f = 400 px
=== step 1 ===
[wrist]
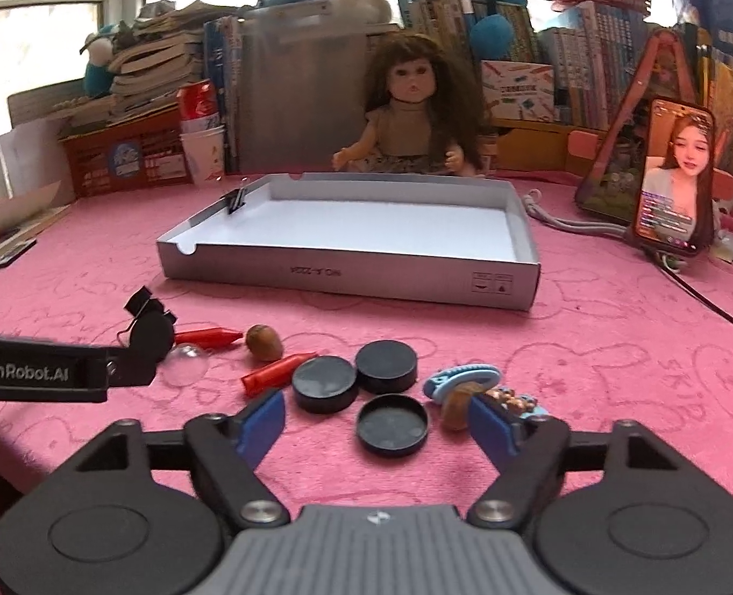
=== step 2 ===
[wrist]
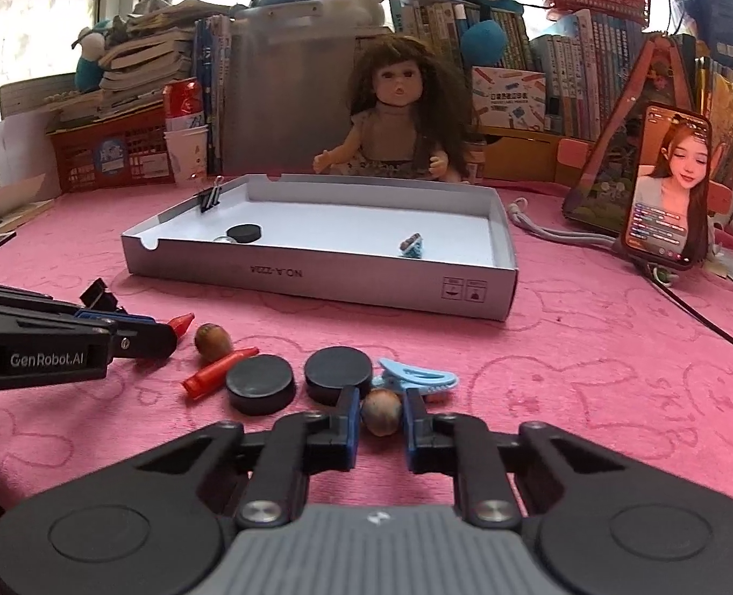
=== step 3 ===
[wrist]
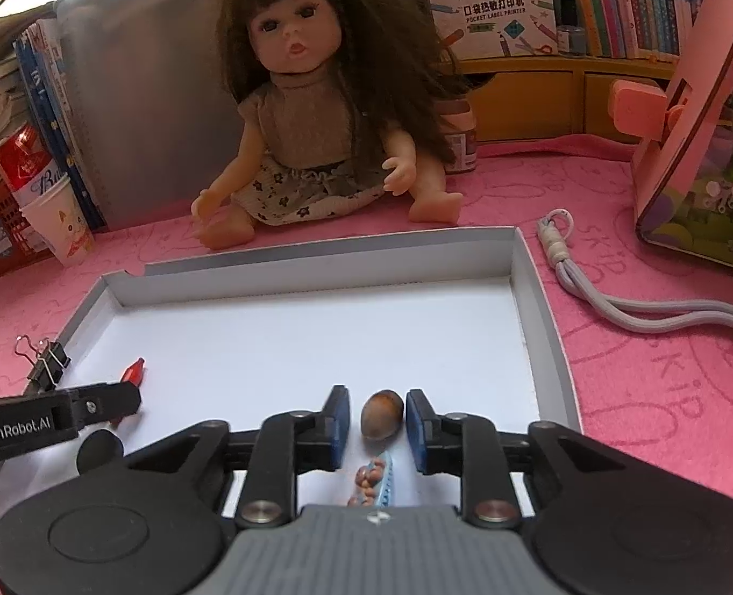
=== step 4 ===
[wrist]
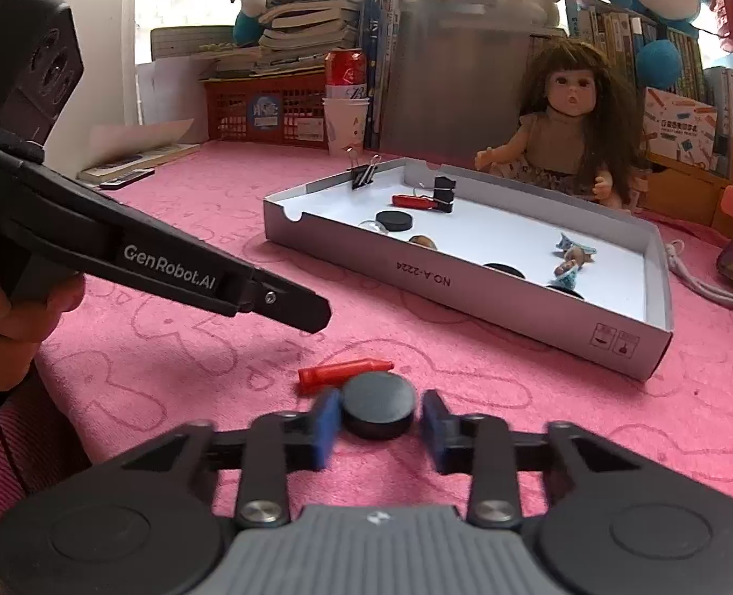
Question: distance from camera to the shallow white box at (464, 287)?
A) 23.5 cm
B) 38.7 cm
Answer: A

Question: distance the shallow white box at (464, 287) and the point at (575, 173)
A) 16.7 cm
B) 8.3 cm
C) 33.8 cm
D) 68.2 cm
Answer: C

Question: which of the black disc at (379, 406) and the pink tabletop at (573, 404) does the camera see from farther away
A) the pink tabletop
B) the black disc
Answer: A

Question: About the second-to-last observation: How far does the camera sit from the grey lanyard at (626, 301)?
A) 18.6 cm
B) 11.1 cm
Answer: A

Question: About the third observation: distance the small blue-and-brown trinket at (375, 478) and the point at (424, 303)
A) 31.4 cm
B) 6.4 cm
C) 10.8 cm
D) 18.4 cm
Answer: C

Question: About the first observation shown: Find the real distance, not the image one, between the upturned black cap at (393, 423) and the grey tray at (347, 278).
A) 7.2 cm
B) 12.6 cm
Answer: B

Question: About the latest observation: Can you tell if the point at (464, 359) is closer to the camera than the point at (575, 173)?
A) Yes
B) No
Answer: A

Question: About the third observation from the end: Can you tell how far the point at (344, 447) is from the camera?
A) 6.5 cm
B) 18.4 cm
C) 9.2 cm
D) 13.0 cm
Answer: C

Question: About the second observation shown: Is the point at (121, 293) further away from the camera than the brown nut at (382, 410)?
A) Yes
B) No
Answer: A

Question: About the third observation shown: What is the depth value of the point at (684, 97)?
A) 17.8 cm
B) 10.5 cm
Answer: A

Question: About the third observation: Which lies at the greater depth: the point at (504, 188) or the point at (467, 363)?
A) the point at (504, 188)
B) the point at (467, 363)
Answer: A

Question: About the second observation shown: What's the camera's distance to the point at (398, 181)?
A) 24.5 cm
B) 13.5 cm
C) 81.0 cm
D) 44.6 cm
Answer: D

